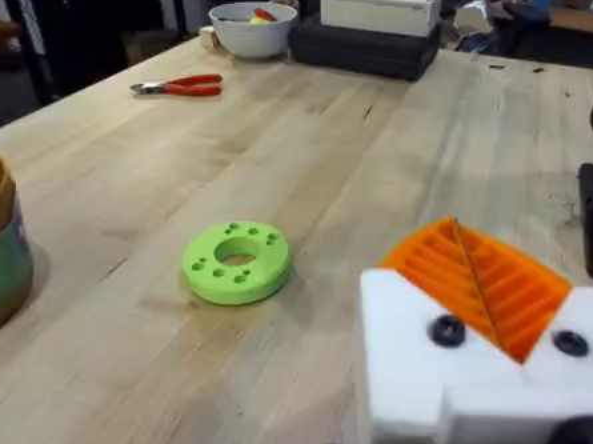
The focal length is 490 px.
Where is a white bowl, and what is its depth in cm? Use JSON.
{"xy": [251, 40], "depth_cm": 80.4}
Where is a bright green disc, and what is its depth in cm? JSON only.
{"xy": [227, 284], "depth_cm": 37.1}
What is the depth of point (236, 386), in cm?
32.2
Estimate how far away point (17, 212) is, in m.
0.354
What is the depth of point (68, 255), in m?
0.423
